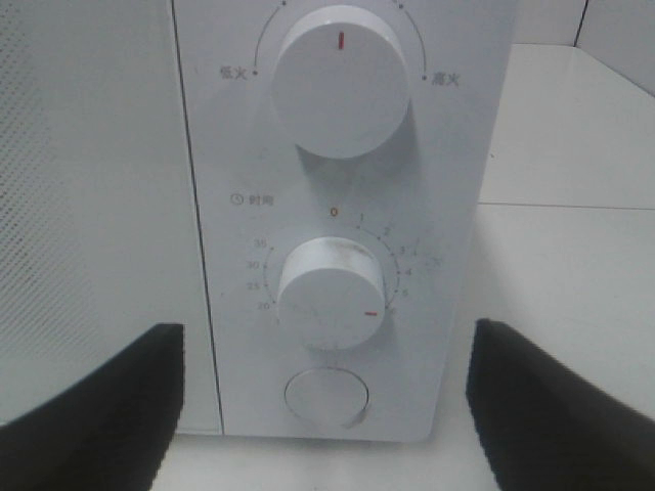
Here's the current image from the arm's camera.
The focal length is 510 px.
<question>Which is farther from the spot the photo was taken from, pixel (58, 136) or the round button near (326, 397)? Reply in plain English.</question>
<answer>The farther one is the round button near (326, 397).</answer>
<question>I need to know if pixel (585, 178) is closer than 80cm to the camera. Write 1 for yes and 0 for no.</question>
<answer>1</answer>
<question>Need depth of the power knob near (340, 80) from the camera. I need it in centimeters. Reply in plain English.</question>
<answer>Roughly 13.6cm from the viewpoint.</answer>
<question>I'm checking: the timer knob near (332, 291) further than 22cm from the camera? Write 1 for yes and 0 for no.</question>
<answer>0</answer>
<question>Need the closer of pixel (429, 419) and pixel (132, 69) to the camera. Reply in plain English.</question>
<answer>Pixel (132, 69), I think.</answer>
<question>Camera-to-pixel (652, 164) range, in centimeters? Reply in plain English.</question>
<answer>Looks like 55.9cm.</answer>
